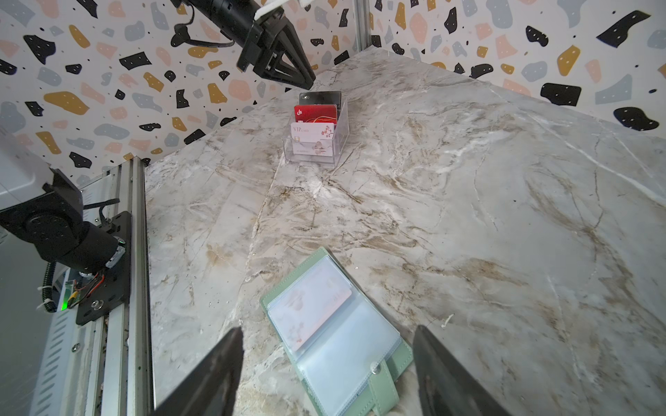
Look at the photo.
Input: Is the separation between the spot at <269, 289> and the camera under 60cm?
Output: yes
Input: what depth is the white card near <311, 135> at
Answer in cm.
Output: about 42.7cm
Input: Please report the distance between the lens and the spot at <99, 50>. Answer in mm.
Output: about 477mm
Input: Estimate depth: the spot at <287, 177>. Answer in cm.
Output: about 43.1cm
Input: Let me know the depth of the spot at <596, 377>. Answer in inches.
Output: about 7.7in
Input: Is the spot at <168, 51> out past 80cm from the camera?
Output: no
